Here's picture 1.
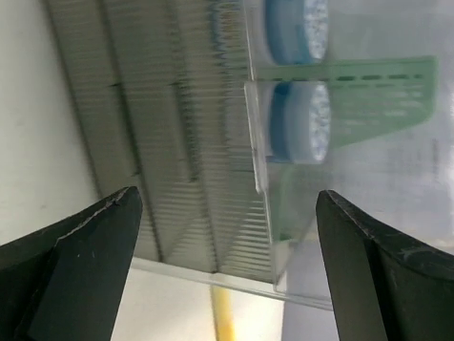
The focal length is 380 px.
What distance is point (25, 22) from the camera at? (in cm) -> 25.7
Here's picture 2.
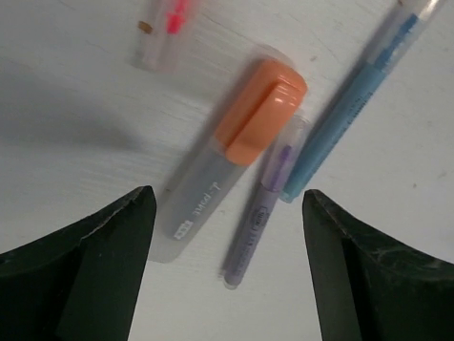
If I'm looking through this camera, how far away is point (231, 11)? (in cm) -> 13.9
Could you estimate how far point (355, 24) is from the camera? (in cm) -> 15.4
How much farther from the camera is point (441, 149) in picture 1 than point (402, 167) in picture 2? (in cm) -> 28.4
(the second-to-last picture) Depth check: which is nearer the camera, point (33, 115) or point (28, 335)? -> point (28, 335)
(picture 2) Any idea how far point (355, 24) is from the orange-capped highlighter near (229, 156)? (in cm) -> 7.8
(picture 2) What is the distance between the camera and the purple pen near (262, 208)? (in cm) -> 19.8
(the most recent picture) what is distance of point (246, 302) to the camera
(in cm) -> 26.6
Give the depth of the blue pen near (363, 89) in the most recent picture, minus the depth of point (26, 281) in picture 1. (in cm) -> 9.0
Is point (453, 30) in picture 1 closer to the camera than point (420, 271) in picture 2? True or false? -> False.
